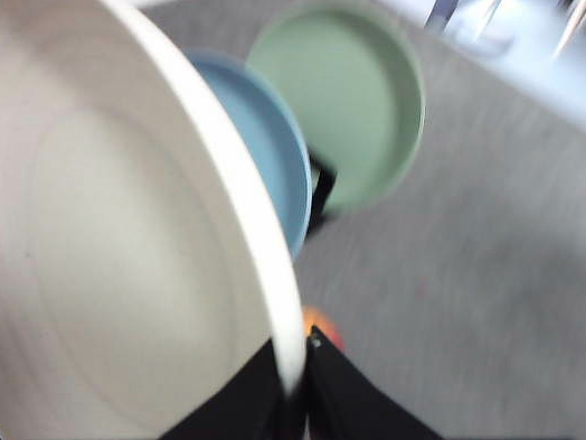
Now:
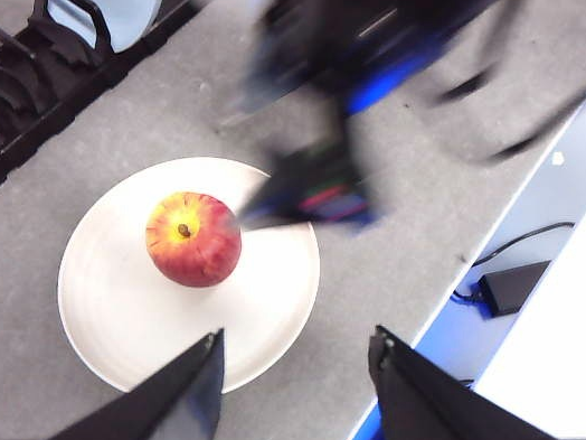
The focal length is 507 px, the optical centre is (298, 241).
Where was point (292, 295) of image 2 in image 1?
out of view
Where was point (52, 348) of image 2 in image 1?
out of view
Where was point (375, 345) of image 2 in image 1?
on the gripper
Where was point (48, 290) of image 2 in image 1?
out of view
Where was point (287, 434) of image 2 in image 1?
out of view
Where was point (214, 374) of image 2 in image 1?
on the gripper
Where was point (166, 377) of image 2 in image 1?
on the gripper
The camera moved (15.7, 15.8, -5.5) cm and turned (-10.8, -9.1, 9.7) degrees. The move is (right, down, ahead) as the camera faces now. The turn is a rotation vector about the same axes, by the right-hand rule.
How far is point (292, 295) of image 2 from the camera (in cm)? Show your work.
In image 1: out of view, so can't triangulate
Depth ≈ 39.2 cm
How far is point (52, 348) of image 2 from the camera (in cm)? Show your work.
In image 1: out of view, so can't triangulate
Depth ≈ 39.5 cm
